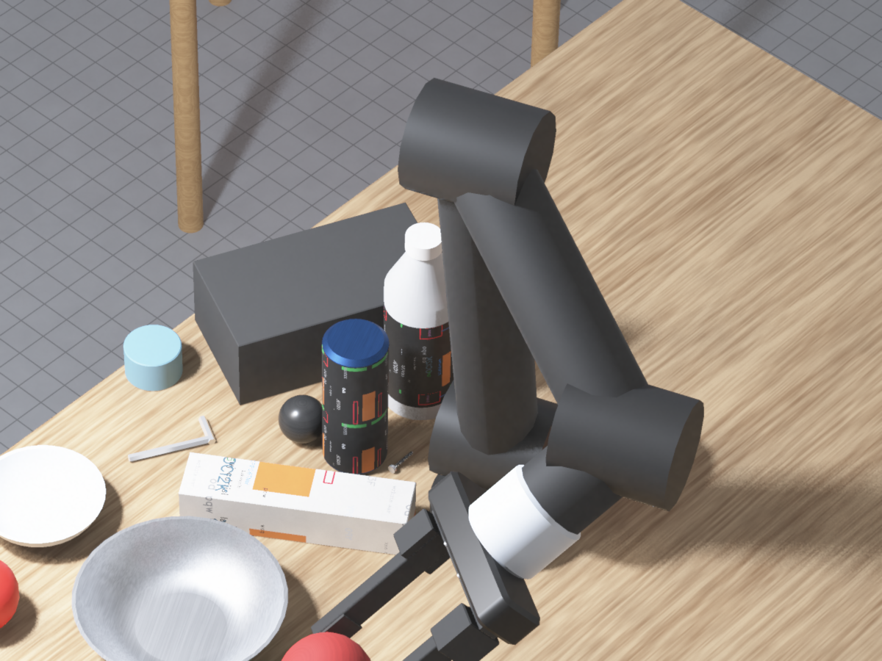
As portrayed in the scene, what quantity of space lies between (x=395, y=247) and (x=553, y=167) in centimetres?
23.5

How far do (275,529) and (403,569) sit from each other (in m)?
0.326

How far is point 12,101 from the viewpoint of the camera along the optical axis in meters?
4.511

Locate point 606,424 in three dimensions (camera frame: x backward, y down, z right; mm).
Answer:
(-2736, 65, 114)

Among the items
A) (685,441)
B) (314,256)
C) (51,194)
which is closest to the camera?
(685,441)

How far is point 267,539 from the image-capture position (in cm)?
316.6

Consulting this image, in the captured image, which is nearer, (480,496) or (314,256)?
(480,496)

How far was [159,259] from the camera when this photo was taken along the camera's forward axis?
170.80 inches

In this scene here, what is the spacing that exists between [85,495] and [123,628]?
5.44 inches

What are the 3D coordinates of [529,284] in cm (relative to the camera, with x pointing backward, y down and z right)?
(-275.6, -3.2, 6.2)

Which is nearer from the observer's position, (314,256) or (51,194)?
(314,256)

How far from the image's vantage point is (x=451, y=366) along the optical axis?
3231mm

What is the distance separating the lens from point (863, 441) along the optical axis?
325.3 centimetres

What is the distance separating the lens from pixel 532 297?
9.043 ft

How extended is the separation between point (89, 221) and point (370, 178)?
12.55 inches

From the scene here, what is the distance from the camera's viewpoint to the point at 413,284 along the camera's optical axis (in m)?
3.163

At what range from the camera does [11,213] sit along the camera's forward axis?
172.61 inches
